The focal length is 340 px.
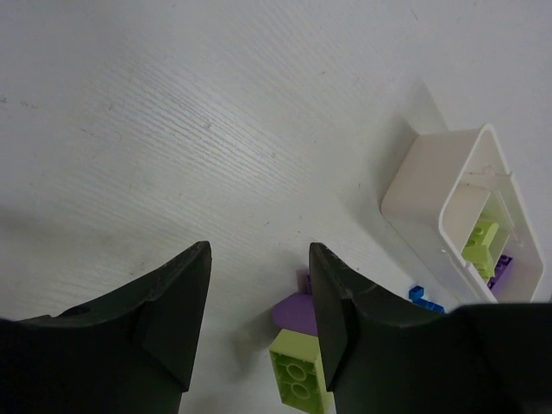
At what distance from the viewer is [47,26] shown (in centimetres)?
14.0

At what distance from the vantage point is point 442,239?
0.254 m

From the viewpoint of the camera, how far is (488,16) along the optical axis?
0.341 meters

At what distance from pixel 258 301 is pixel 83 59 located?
0.172 meters

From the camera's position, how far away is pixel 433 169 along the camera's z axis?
0.267 m

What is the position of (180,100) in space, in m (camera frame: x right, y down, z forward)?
(-0.051, -0.059, 0.177)

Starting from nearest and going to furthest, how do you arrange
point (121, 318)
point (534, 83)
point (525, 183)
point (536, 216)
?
point (121, 318)
point (534, 83)
point (525, 183)
point (536, 216)

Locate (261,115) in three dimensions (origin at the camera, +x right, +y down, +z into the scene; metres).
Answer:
(-0.010, -0.060, 0.208)

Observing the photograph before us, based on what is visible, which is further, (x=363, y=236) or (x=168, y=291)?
(x=363, y=236)

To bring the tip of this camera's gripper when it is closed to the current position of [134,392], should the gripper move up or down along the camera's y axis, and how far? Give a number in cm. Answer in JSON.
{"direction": "down", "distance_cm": 2.2}

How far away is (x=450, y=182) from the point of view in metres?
0.246

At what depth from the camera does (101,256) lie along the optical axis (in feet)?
0.554

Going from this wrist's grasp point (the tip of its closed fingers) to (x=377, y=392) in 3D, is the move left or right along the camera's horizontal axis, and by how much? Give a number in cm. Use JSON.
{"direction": "right", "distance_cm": 2.5}

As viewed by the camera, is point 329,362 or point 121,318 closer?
point 121,318

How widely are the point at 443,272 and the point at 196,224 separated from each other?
26.1 centimetres

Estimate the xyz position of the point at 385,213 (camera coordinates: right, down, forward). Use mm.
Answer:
(93, 1, 292)

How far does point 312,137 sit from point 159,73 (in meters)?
0.108

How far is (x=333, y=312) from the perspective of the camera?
0.317 feet

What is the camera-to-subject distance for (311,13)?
21.5cm

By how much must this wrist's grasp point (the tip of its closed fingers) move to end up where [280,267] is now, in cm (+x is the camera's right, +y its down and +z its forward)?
(0.8, 2.4, 9.1)

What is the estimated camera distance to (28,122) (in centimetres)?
14.2

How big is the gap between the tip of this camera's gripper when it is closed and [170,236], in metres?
0.067

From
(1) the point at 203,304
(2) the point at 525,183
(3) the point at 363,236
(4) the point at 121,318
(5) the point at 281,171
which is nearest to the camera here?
(4) the point at 121,318

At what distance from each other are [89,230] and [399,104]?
25.0 centimetres

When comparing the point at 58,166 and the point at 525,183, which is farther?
the point at 525,183

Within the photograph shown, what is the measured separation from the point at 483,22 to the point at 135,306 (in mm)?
412

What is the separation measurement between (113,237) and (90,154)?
0.042 metres
